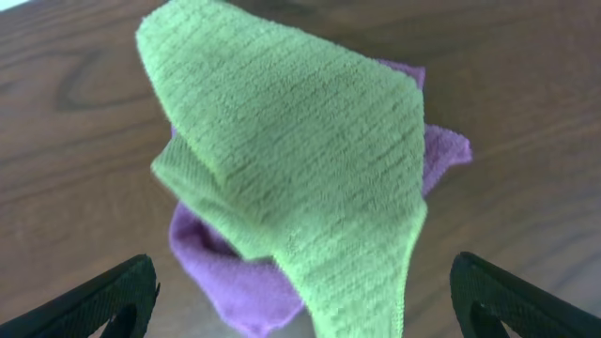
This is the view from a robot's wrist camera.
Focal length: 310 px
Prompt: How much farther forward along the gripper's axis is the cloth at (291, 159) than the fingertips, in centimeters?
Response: 5.7

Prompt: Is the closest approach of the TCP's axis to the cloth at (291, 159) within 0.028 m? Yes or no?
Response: Yes

